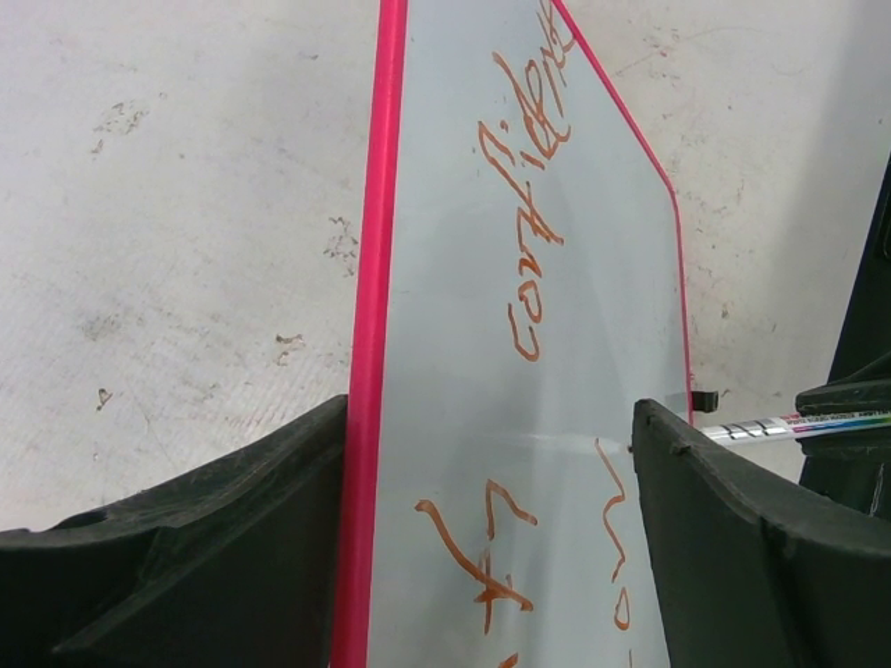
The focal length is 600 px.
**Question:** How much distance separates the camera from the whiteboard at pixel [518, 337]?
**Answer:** 18.8 centimetres

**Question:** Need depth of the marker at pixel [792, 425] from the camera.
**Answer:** 26.1 centimetres

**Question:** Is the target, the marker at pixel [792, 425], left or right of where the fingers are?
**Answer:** right

